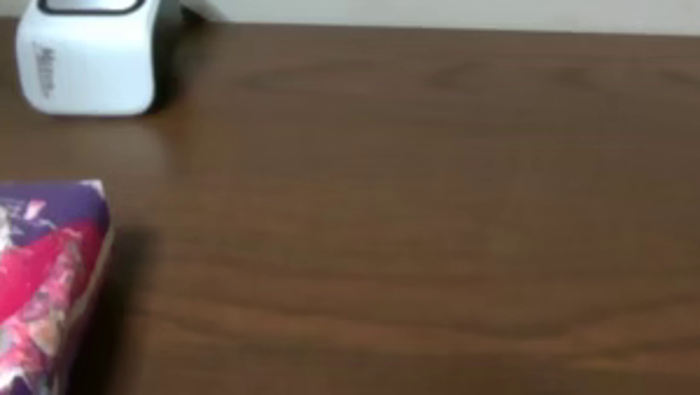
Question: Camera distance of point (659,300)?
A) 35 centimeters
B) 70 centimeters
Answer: A

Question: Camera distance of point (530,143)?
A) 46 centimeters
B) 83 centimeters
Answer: A

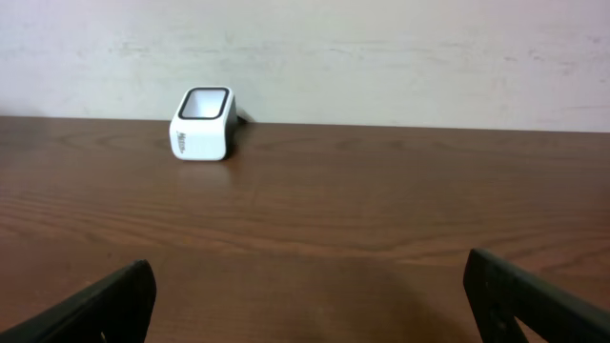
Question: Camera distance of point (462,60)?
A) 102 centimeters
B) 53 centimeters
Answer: B

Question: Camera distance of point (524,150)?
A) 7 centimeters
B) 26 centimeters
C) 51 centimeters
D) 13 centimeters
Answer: C

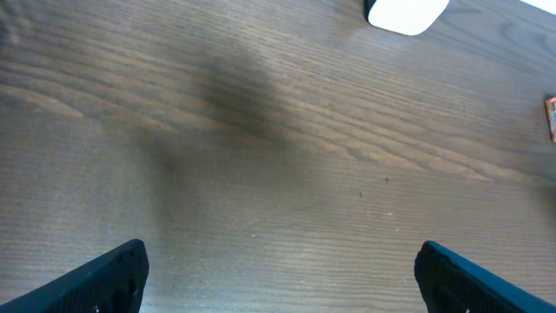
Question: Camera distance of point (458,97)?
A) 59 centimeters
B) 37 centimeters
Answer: B

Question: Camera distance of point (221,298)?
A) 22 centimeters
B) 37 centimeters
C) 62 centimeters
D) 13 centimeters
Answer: A

